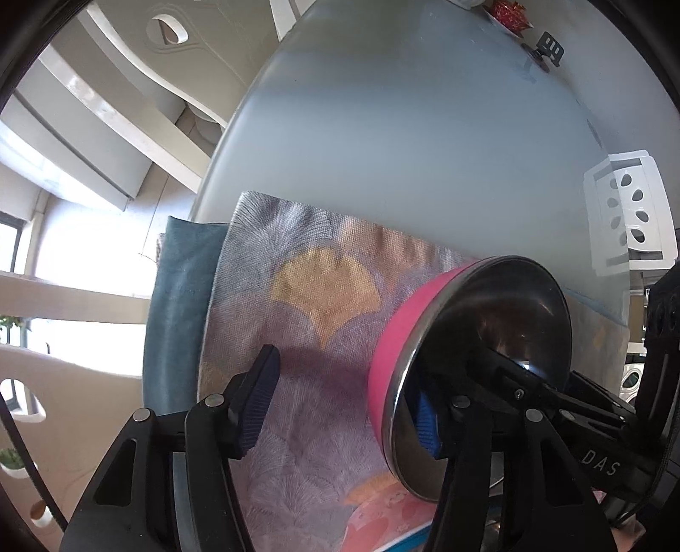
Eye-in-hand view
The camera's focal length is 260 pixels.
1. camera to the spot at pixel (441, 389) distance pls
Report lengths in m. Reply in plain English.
Looking through the camera, the spot at pixel (441, 389) is about 0.081 m away.
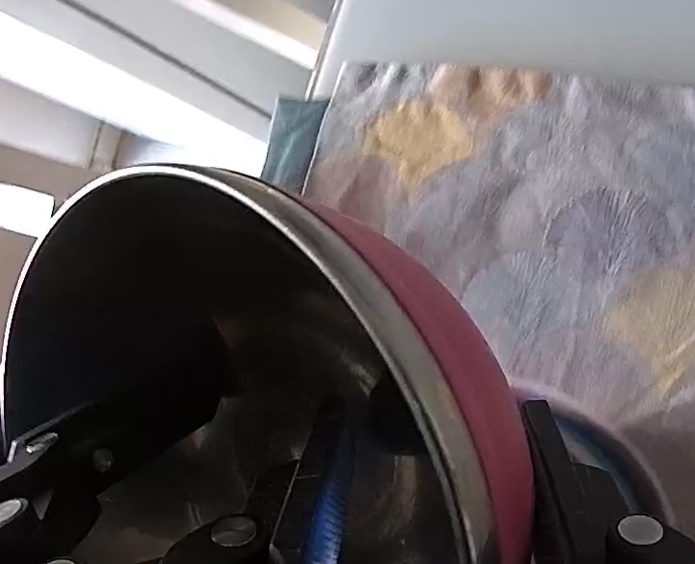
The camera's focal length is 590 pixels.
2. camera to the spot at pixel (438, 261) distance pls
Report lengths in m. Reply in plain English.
Looking through the camera, the spot at pixel (438, 261) is about 0.245 m away.
